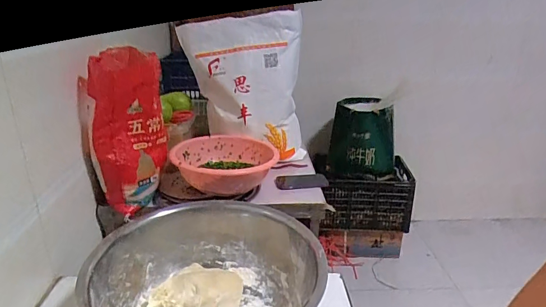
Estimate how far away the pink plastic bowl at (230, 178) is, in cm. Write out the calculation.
Opposite edges: (168, 159), (279, 159)
Real size ≈ 31.5 cm
Size in pixels = 279 − 168 = 111 px
Focal length ≈ 390 px
Depth = focal length × real size ÷ size in pixels = 390 × 31.5 ÷ 111 = 110.7 cm
